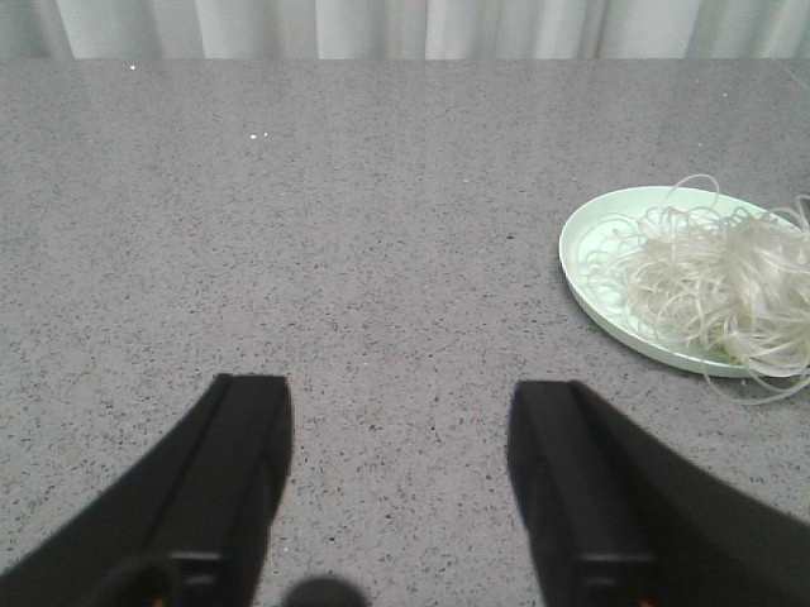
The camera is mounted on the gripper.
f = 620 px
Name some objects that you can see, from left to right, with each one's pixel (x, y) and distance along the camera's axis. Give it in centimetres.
1. light green plate: [586, 229], 46.1 cm
2. white noodle pile: [737, 285], 34.0 cm

